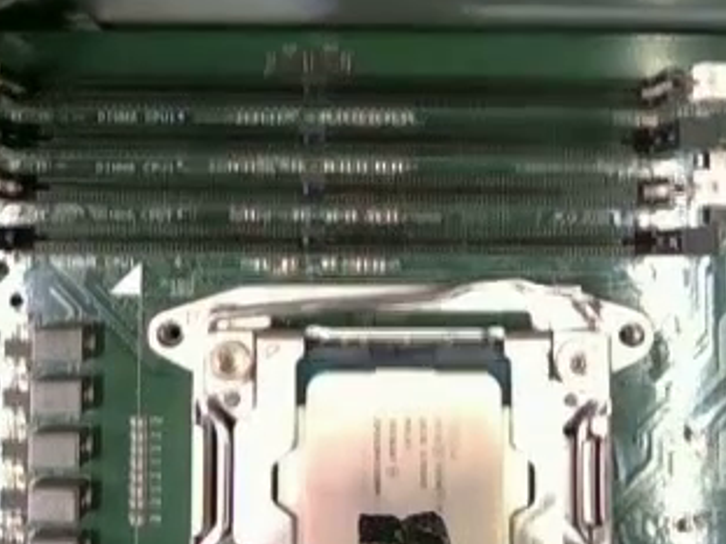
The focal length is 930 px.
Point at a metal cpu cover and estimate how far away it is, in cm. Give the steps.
Position in the image: (372, 400)
Opposite edges: (192, 461), (610, 461)
Apparent size = 610 − 192 = 418 px
Physical size ≈ 8.2 cm
Depth = focal length × physical size ÷ apparent size = 930 × 8.2 ÷ 418 = 18.2 cm
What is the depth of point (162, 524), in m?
0.186
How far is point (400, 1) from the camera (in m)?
0.180
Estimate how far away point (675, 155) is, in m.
0.183
